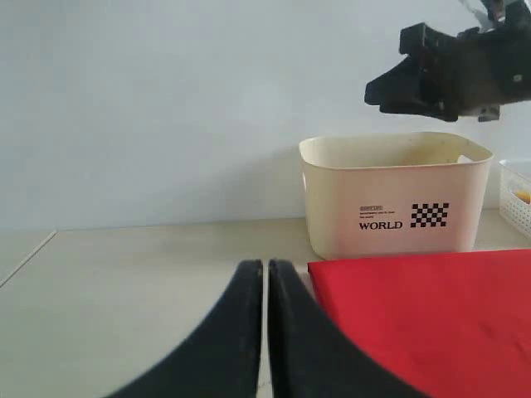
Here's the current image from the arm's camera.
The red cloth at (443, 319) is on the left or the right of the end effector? right
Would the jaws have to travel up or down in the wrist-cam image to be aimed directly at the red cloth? down
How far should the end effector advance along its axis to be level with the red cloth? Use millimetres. 249
